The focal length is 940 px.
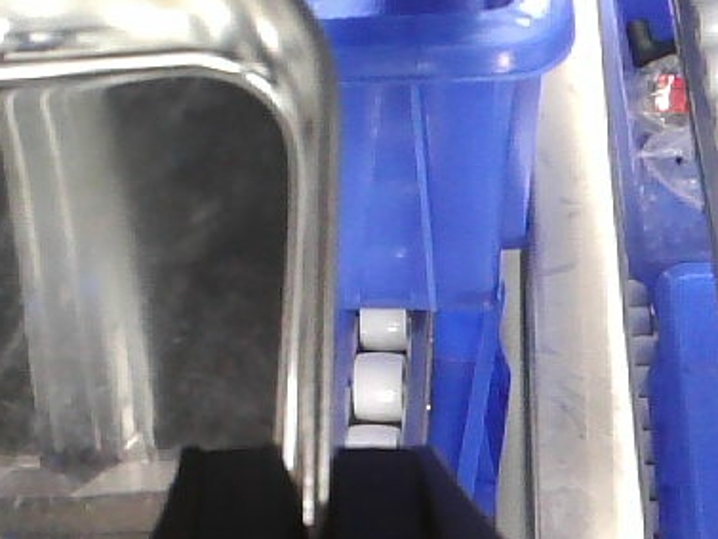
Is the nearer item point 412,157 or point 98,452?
point 98,452

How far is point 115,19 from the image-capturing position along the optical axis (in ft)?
0.576

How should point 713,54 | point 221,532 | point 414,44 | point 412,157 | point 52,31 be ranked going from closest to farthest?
point 221,532 < point 52,31 < point 414,44 < point 412,157 < point 713,54

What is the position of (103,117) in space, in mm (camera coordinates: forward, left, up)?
(189, 52, 31)

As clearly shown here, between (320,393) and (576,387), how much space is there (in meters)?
0.248

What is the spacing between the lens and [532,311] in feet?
1.275

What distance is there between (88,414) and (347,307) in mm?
227

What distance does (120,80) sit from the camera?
18.6cm

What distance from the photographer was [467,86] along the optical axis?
31.1 cm

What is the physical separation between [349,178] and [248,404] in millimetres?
172

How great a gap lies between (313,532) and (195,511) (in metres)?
0.013

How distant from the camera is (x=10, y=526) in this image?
20.2cm

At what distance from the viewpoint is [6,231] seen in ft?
0.655

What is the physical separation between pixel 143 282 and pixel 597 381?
22.4 centimetres

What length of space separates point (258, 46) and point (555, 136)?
289 mm

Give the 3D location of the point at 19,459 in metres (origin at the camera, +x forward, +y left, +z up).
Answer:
(0.204, 0.075, -0.042)

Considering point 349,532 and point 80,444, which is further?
point 80,444

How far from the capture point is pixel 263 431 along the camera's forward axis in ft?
0.612

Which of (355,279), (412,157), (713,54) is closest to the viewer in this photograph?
(412,157)

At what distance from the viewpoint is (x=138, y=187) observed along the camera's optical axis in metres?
0.190

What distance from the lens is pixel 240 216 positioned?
18.9 cm

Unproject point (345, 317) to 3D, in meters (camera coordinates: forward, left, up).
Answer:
(0.448, 0.006, -0.023)

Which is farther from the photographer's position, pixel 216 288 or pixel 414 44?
pixel 414 44
